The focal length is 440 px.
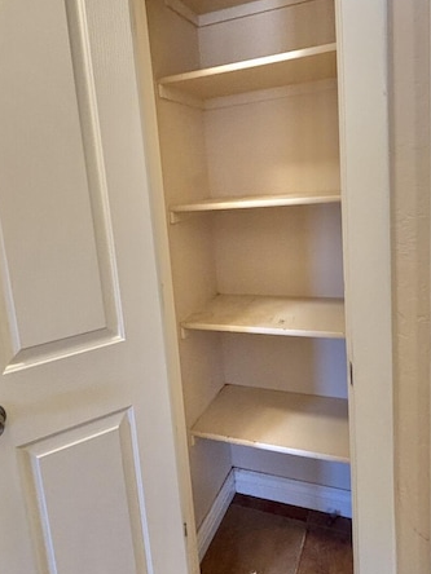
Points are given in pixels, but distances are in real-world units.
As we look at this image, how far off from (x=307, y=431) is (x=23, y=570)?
3.18 ft

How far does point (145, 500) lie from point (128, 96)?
107 centimetres

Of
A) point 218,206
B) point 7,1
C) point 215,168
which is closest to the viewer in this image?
point 7,1

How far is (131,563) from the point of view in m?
1.26

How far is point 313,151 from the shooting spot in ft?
5.28

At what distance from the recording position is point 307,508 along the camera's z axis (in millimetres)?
2044

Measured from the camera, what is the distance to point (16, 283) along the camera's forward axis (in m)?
0.97

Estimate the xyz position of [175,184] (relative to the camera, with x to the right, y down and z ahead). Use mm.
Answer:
(-146, -367, 1497)

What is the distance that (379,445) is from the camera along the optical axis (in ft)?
3.55

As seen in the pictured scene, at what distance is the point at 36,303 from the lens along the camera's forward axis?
1.00 metres

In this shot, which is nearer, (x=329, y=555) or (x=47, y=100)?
(x=47, y=100)

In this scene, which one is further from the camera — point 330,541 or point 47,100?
point 330,541

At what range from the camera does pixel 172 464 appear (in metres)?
1.28

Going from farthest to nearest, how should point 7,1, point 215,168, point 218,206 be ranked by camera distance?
point 215,168 → point 218,206 → point 7,1

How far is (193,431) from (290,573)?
649mm

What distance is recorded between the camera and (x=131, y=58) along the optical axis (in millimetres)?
1023

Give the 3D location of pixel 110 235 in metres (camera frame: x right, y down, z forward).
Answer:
(-0.26, -0.13, 1.06)

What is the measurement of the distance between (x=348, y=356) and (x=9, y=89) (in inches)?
38.4

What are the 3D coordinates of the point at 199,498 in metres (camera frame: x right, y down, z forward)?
(-0.07, 0.81, 1.79)

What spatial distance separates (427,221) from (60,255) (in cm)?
82

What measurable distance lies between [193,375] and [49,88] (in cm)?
112

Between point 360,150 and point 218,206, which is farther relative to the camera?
point 218,206

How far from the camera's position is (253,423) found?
1.69m
